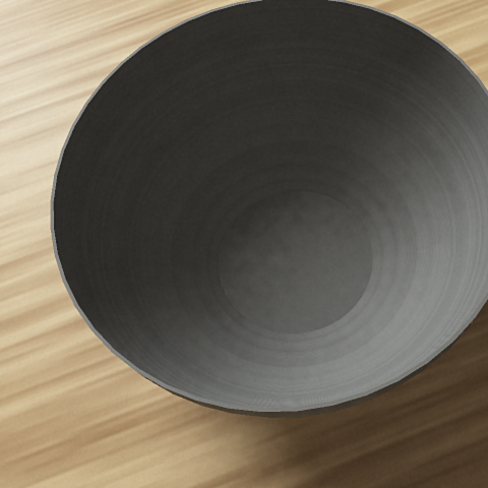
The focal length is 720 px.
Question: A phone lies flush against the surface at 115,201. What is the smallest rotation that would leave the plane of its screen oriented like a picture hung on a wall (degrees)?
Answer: 30

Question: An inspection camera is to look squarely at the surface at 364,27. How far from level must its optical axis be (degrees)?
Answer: 6

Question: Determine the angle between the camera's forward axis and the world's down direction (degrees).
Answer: 26

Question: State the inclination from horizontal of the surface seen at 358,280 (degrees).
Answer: 0

